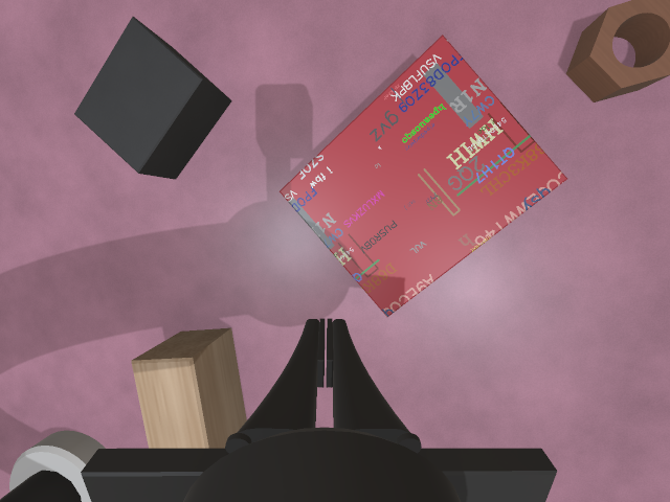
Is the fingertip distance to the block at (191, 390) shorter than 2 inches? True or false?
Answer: false
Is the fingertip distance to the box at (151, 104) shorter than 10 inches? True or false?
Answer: true
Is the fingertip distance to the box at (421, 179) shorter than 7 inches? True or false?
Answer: true
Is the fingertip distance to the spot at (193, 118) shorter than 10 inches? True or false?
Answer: true
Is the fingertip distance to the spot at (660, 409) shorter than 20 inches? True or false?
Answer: true
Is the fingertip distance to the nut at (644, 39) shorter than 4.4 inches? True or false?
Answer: false
